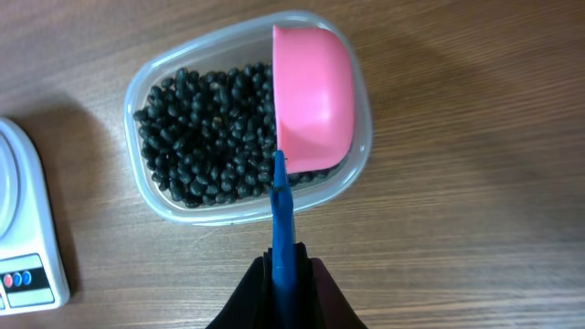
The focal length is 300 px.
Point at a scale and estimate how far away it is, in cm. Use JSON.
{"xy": [33, 287], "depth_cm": 30.4}
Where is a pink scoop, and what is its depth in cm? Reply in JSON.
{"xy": [312, 63], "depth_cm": 13.6}
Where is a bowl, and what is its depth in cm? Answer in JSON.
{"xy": [236, 46], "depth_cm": 19.0}
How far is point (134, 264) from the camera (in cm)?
29.5
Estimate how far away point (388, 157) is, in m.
0.232
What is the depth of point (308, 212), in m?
0.249
